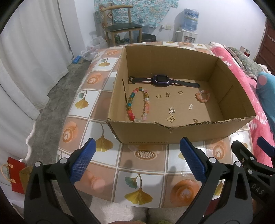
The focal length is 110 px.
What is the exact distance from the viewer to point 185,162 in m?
0.189

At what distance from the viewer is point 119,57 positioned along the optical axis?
0.410m

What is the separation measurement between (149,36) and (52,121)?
1587 millimetres

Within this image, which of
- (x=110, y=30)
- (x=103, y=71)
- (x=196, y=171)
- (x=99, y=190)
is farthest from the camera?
(x=110, y=30)

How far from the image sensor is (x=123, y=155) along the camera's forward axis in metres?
0.203

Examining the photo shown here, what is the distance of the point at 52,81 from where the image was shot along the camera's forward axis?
3.089 ft

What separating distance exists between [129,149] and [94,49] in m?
1.415

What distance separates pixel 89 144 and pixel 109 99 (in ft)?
0.664

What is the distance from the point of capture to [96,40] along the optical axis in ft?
4.128

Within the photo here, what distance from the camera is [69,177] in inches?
1.96

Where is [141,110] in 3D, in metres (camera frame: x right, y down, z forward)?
(0.007, 0.001, 0.258)

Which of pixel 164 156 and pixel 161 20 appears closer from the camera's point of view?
pixel 164 156

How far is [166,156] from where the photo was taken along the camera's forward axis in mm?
199

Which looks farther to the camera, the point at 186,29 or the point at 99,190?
the point at 186,29

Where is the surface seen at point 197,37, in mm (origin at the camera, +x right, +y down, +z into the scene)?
(1023, -1255, 1314)

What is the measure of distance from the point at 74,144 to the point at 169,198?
24.3 cm

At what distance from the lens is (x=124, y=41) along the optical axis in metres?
1.524
